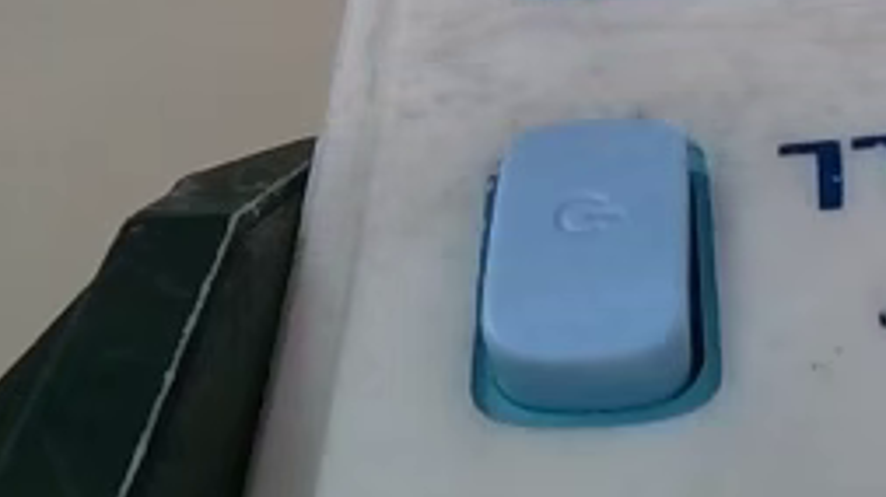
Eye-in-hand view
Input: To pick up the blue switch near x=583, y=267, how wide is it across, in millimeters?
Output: Maybe 12mm.
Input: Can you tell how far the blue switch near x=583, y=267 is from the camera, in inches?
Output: That's 2.7in.
